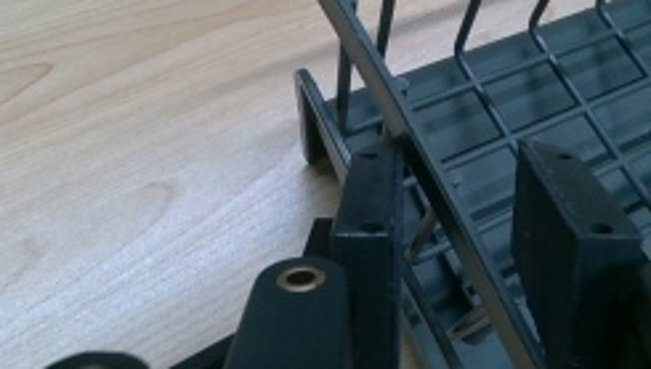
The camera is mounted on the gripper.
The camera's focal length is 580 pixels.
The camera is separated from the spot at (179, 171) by 8 inches.
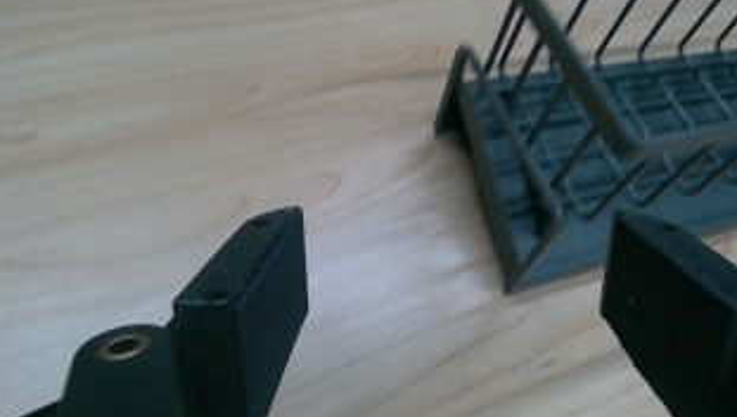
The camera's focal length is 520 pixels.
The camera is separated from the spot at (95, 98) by 10 inches.
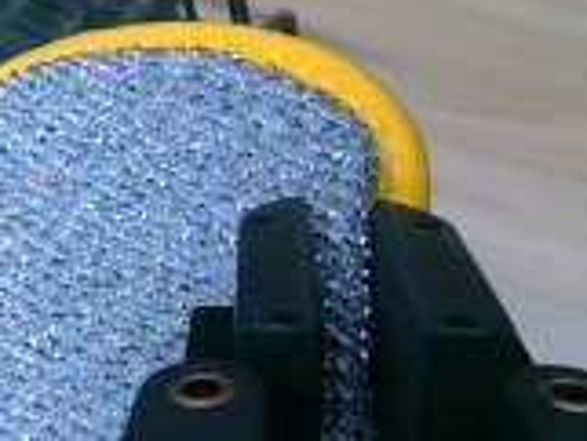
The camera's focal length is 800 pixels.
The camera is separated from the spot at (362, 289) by 4 inches.
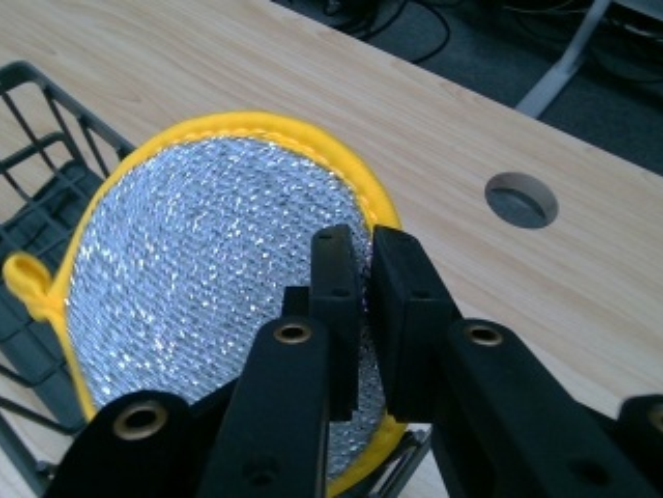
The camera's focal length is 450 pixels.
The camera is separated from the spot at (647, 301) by 11 inches.
